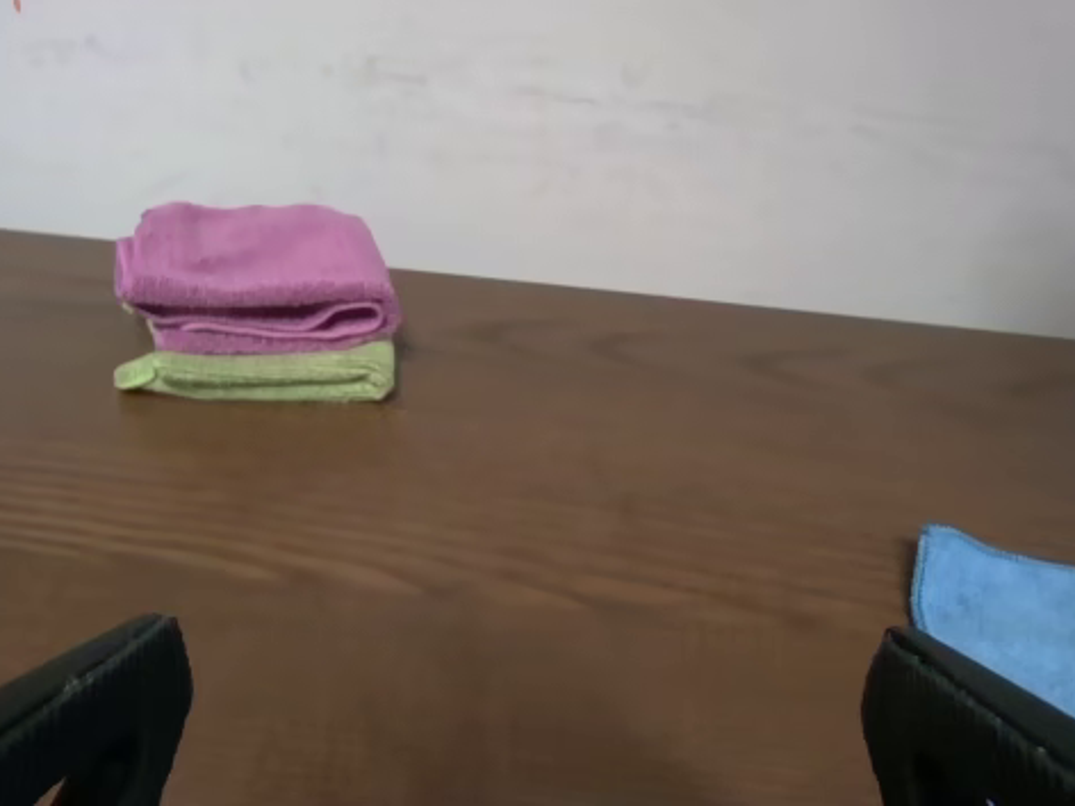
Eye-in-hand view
How must the lime-green cloth seen at 338,374 translate in the camera frame (left/right, up/down, forward/back) to arrive where the purple cloth seen at 256,278 is? Report lengths in centimeters. Count left and down and forward as positive. Answer: (4.6, -5.6, -0.8)
is the purple cloth seen at 256,278 narrow enough for a gripper opening of 31 centimetres? (Y/N) Answer: Y
